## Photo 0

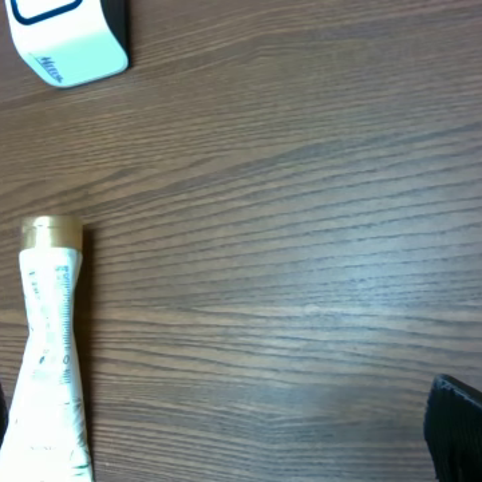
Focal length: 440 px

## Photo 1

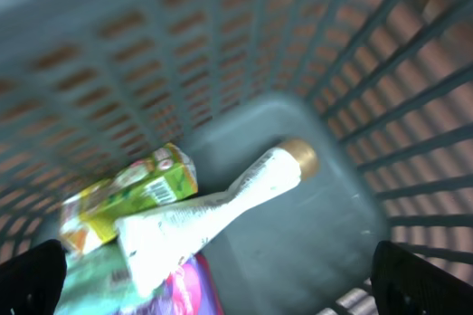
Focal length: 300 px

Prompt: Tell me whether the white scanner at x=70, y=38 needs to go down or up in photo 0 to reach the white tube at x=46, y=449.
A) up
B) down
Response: B

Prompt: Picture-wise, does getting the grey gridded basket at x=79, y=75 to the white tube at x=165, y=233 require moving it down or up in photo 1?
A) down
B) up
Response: A

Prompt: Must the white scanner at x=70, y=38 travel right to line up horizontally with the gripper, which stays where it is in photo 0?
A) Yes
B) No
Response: A

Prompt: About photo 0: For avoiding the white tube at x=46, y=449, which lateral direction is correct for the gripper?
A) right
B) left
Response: A

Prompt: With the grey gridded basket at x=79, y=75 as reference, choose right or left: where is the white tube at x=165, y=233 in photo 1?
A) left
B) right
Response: B

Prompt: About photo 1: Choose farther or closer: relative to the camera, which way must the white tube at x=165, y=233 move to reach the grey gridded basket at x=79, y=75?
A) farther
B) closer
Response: B

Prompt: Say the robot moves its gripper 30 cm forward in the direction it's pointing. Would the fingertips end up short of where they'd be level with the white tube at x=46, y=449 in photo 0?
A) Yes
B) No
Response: B

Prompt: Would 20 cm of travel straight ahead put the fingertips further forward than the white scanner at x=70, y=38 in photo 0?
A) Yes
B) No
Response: B

